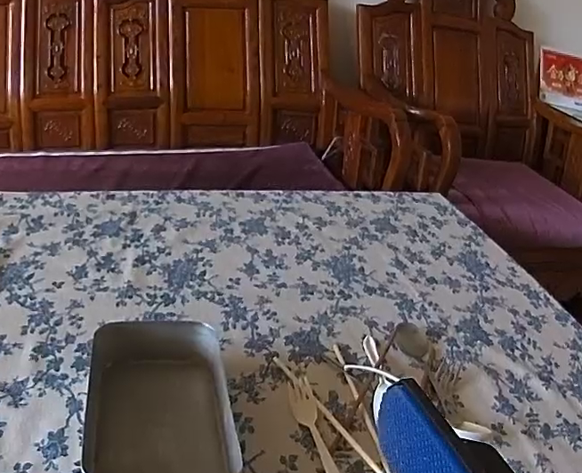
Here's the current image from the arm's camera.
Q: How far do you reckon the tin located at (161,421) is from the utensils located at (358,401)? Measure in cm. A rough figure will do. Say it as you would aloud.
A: twenty centimetres
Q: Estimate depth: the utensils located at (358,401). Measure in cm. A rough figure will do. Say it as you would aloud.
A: fifty-three centimetres
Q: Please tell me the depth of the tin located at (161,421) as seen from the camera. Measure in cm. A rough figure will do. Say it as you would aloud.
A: forty-eight centimetres
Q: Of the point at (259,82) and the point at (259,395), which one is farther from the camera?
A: the point at (259,82)
